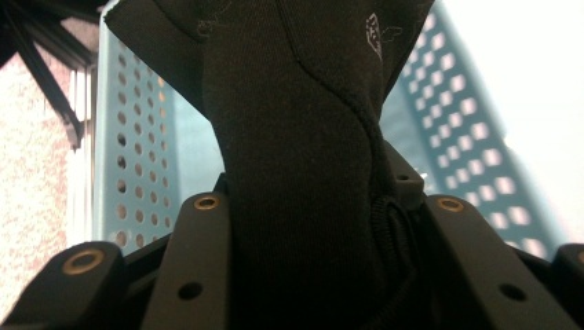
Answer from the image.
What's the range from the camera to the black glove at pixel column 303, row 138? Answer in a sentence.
It's about 0.069m away.

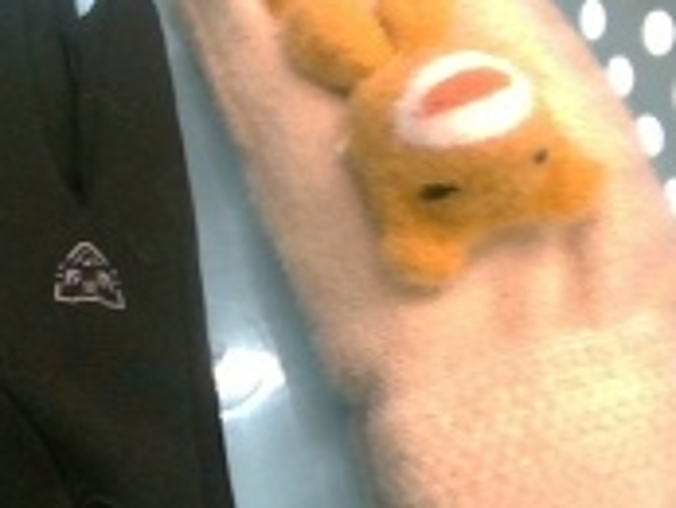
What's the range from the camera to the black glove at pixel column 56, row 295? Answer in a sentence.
It's about 0.152m away.

